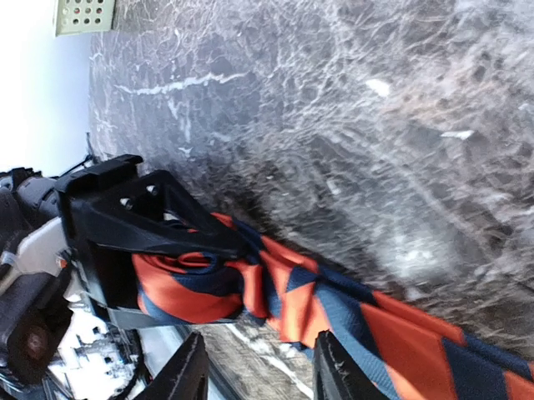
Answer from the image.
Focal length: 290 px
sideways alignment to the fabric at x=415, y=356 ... 2 inches to the right
